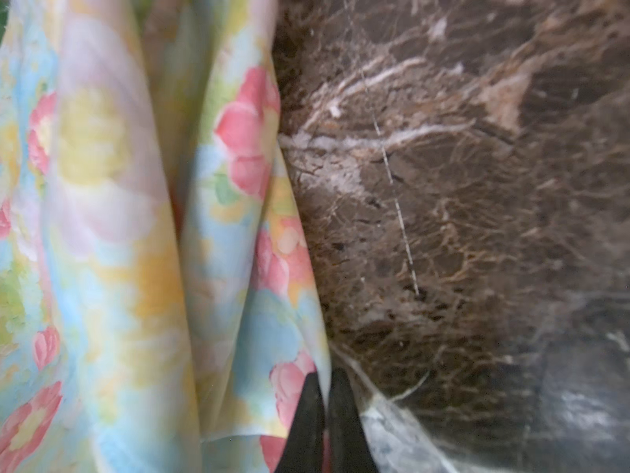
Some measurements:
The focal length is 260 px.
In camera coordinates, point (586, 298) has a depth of 7.0 centimetres.
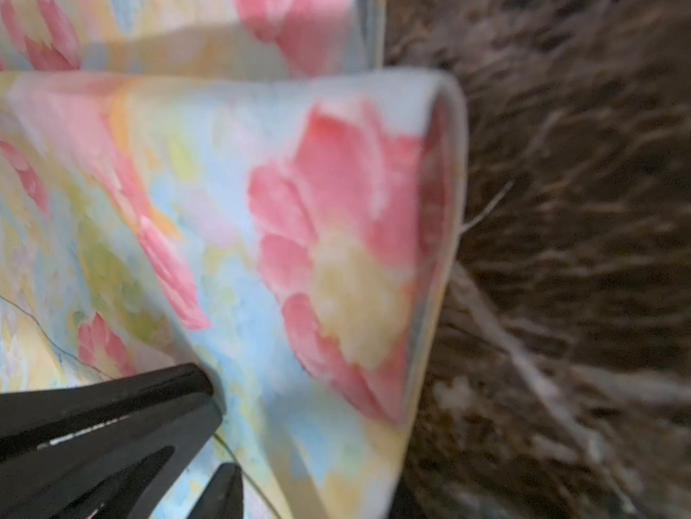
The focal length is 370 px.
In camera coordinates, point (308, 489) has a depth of 9.2 centimetres.
